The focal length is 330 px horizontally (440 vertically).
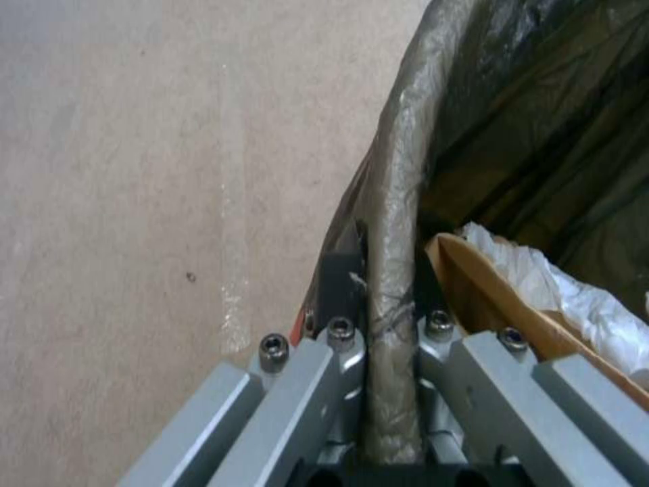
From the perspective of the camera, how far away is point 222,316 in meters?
0.508

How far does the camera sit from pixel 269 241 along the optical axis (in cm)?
54.9

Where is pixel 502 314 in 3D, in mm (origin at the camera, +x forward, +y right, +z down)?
(176, 96, 27)

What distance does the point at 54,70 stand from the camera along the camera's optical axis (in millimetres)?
799

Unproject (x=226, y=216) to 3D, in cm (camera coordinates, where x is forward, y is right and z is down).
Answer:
(57.4, -16.9, -3.8)

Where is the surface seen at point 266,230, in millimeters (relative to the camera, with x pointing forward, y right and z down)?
(558, -97, -20)

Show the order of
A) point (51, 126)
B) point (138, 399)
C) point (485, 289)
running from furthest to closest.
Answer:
point (51, 126)
point (138, 399)
point (485, 289)

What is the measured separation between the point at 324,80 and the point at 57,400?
61.7 cm

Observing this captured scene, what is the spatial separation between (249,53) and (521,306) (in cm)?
72.7

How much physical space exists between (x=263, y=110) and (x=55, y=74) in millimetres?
556

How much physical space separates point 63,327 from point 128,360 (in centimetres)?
13.1

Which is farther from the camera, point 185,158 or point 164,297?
point 185,158

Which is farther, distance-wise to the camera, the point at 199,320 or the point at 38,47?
the point at 38,47

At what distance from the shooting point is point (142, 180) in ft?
2.053

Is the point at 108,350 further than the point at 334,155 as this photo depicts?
No

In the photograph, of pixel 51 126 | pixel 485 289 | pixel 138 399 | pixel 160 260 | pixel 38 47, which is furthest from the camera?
pixel 38 47

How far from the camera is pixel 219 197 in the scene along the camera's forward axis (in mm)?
591

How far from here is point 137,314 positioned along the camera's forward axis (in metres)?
0.520

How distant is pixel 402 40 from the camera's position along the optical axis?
0.706m

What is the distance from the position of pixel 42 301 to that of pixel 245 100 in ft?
1.475

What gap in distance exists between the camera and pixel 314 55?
28.24 inches

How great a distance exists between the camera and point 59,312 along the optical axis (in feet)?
1.756

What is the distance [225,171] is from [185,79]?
0.244 m
